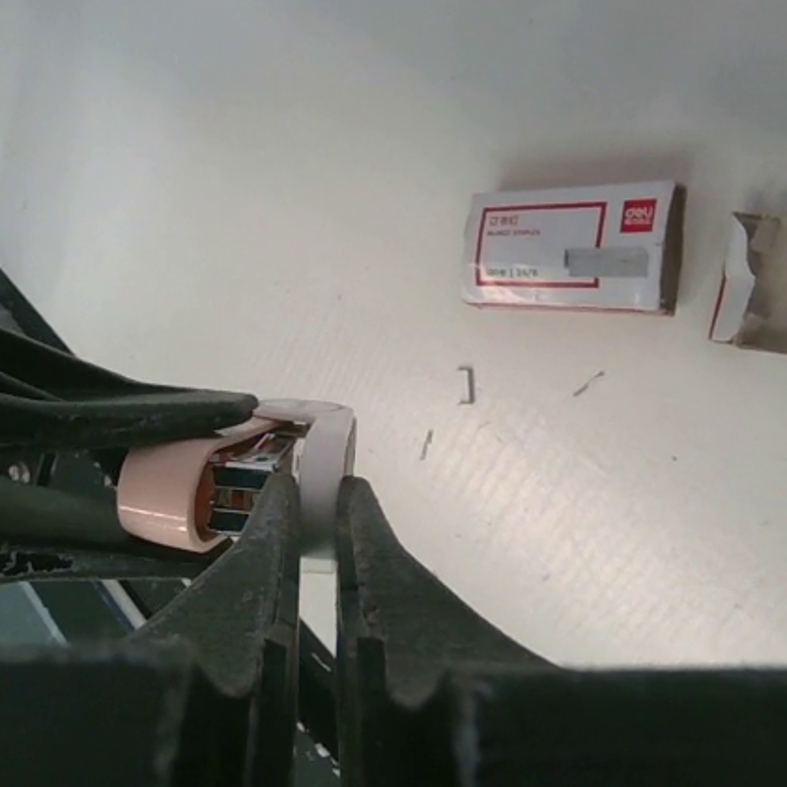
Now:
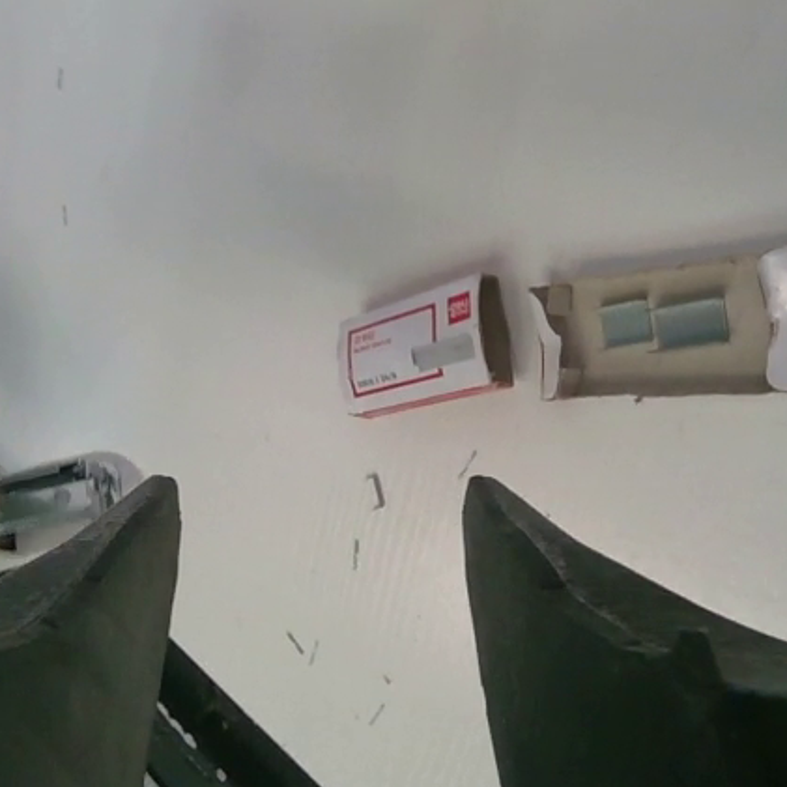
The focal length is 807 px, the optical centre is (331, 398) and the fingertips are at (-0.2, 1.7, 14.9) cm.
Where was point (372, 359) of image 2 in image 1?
[510, 248]
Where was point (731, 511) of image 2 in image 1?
out of view
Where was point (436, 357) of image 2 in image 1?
[595, 266]
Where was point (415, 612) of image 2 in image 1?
[487, 517]
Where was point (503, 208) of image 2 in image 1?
[704, 110]
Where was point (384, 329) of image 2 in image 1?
[532, 217]
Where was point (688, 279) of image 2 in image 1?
out of view
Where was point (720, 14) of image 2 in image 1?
out of view
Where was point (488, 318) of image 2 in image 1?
[673, 237]
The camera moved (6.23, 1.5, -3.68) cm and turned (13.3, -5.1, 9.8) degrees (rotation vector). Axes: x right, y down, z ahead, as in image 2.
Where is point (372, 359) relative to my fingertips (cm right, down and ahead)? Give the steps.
Same point in image 1: (510, 248)
Lens distortion: small
Without the rotation = (510, 248) rotated by (-13.3, 5.1, -9.8) degrees = (570, 401)
Parallax in x = 570 - 372 = 198 px
Pixels from centre = 570 - 331 = 239 px
Depth = (focal length · move right - pixels from centre · move ahead) / parallax = (807 · 6.23 - 239 · (-3.68)) / 198 = (5027.61 - (-879.52)) / 198 = 5907.13 / 198 = 29.8 cm
Right of the camera = (x - centre x) · depth / focal length = (372 - 331) · 29.8 / 807 = 1.5 cm
Down from the camera = (y - centre y) · depth / focal length = (359 - 398) · 29.8 / 807 = -1.4 cm
From the fingertips = (right, down, depth) - fingertips = (1.5, -1.4, 29.8) - (-0.2, 1.7, 14.9) = (1.7, -3.1, 14.9) cm
If I closed now, would that point be between the fingertips? no
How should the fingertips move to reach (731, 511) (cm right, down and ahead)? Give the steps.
Same point in image 1: out of view, so can't triangulate
Depth by eye ≈ 22.2 cm
Right of the camera = (x - centre x) · depth / focal length = (731 - 331) · 22.2 / 807 = 11.0 cm
Down from the camera = (y - centre y) · depth / focal length = (511 - 398) · 22.2 / 807 = 3.1 cm
From the fingertips = (right, down, depth) - fingertips = (11.0, 3.1, 22.2) - (-0.2, 1.7, 14.9) = (11.2, 1.4, 7.3) cm
If I closed now, would that point be between the fingertips? no
